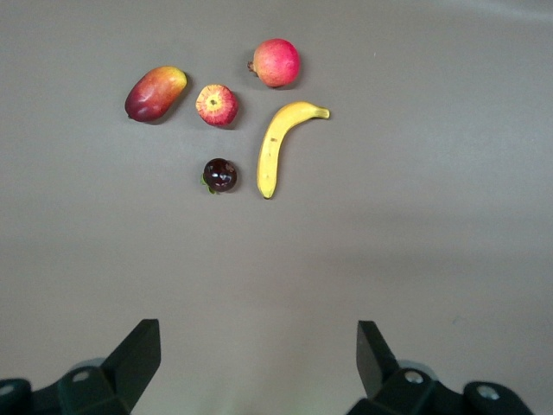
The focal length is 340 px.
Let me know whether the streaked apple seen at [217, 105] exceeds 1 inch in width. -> Yes.
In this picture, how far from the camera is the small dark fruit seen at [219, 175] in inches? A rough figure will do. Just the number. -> 23
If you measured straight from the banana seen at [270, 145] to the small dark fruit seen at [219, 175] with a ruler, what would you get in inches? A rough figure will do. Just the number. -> 4
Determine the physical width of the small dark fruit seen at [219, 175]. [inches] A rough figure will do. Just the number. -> 2
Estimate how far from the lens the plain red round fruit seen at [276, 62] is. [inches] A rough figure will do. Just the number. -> 21
